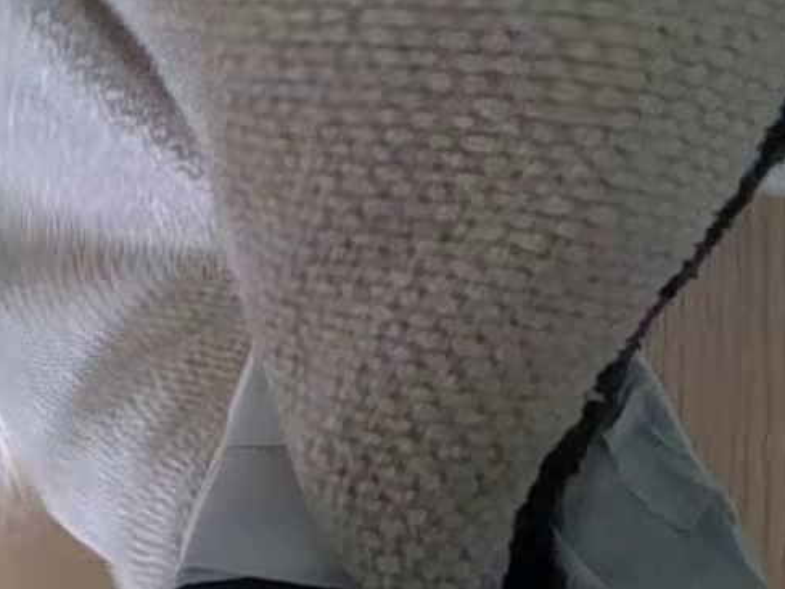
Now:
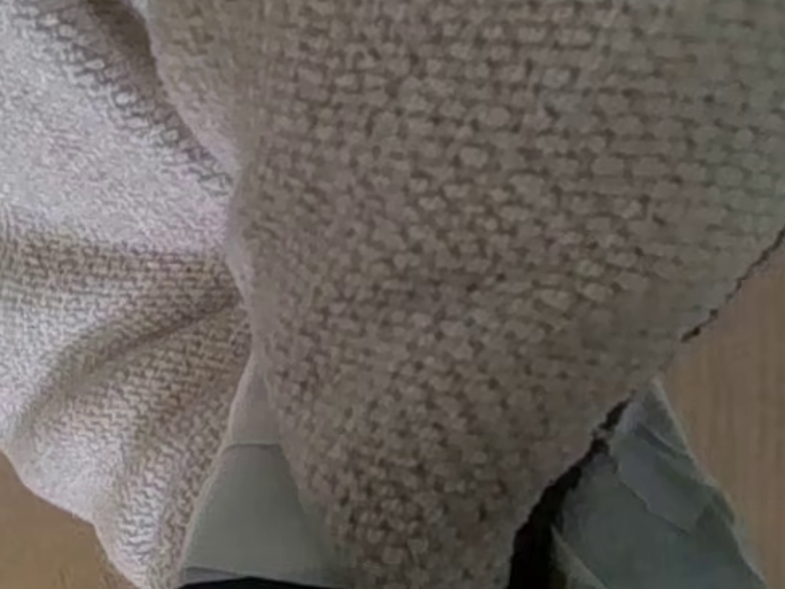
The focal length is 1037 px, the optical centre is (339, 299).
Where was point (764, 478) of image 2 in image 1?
out of view
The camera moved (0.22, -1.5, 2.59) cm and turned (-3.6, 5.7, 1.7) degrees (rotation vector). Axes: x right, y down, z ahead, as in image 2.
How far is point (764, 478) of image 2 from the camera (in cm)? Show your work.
In image 1: out of view, so can't triangulate
Depth ~ 31.5 cm
